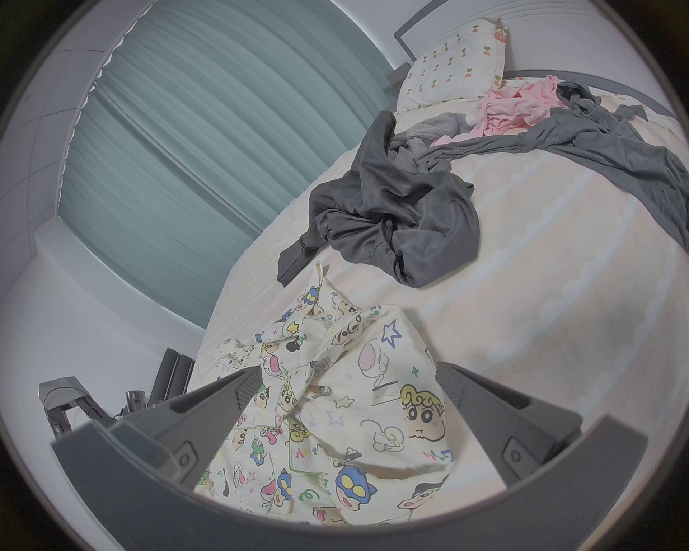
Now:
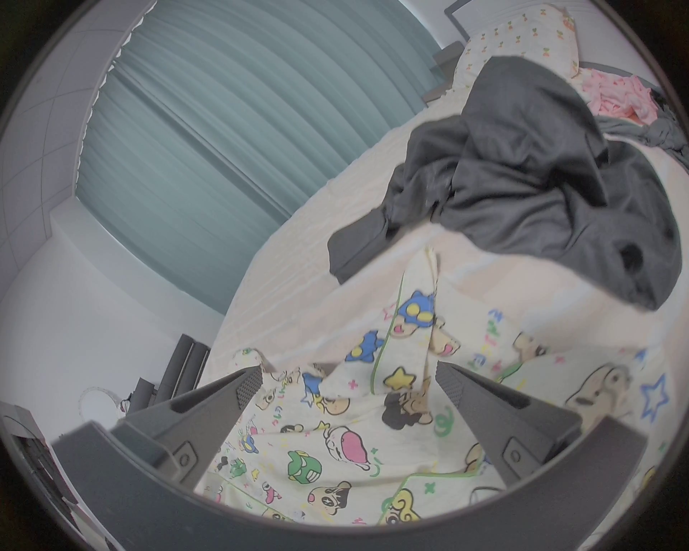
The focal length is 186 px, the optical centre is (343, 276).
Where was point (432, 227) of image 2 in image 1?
[331, 248]
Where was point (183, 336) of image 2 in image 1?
[168, 350]
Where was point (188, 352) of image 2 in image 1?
[174, 365]
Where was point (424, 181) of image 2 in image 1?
[316, 224]
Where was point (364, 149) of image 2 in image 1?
[324, 169]
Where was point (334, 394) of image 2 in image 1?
[267, 340]
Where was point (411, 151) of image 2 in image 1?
[310, 206]
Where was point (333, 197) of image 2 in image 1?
[291, 219]
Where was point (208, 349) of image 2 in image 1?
[192, 361]
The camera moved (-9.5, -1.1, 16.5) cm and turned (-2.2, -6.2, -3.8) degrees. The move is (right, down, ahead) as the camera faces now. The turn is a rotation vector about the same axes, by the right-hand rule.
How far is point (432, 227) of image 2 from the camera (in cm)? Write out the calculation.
Match in image 1: (331, 248)
Lens distortion: too large to triangulate
Estimated depth ≈ 22.2 cm
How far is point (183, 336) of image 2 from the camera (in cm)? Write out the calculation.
Match in image 1: (168, 350)
Lens distortion: too large to triangulate
Estimated depth ≈ 160.1 cm
